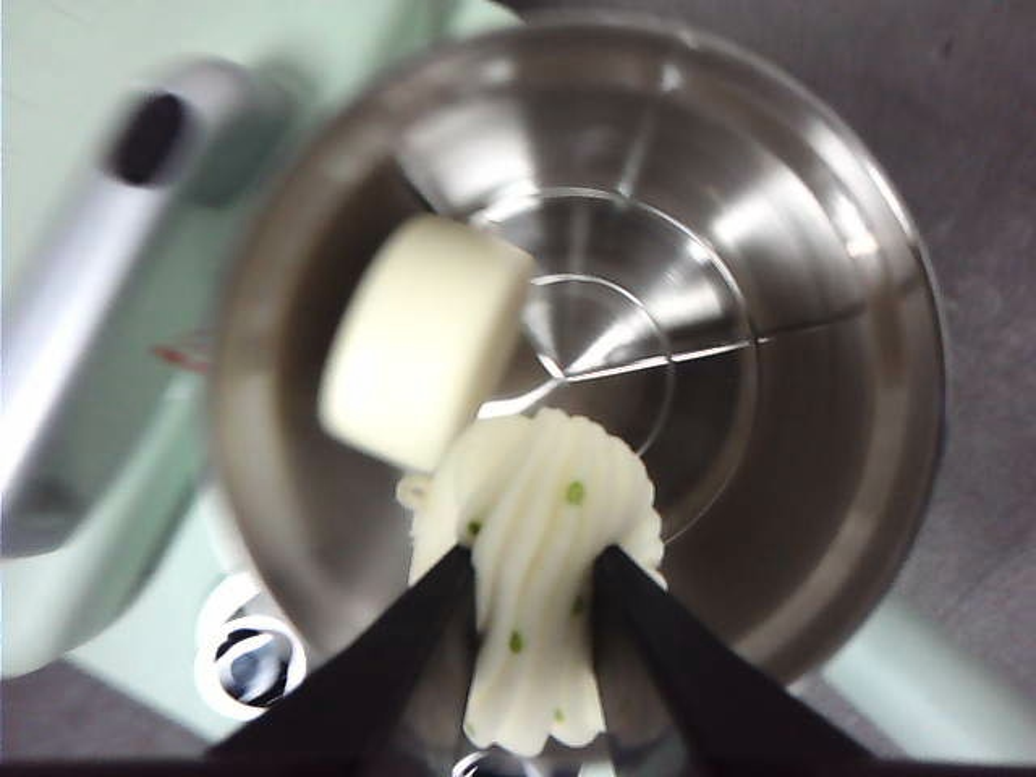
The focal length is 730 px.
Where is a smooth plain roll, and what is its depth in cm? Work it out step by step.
Position in the image: (426, 335)
Edge pixels: (372, 454), (475, 231)
Size in the image = √((475 - 372)² + (454 - 231)²) = 246 px
True size ≈ 6.1 cm
Depth = focal length × true size / size in the image = 730 × 6.1 / 246 = 18.1 cm
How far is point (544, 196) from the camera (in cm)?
19.3
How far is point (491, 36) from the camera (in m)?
0.149
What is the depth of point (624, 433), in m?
0.216
